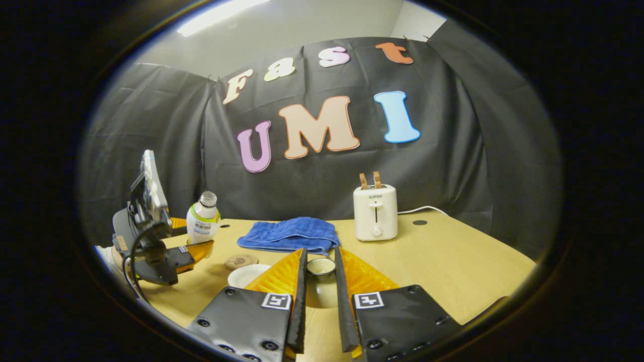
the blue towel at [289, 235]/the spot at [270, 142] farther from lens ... spot at [270, 142]
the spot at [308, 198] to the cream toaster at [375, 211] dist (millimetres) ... 472
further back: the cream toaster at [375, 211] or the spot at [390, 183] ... spot at [390, 183]
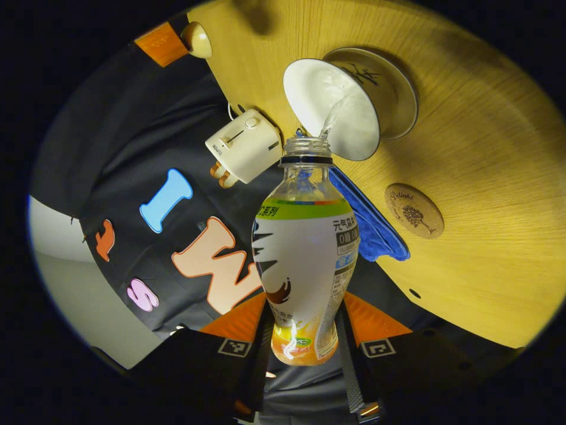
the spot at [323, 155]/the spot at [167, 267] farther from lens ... spot at [167, 267]
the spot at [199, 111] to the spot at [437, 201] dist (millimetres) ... 771
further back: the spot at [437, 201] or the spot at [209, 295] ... spot at [209, 295]
